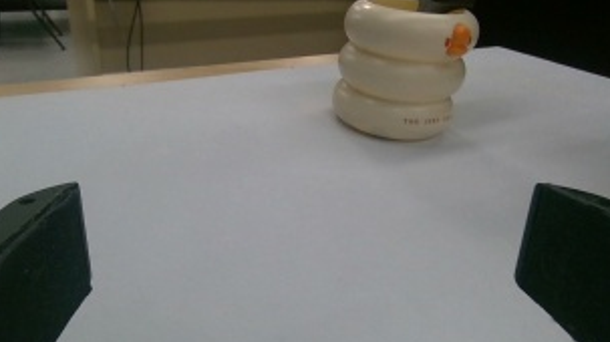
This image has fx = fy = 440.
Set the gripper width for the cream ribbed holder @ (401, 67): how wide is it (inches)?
About 3.8 inches, judging by the image.

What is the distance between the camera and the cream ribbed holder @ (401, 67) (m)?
It's about 0.326 meters away.

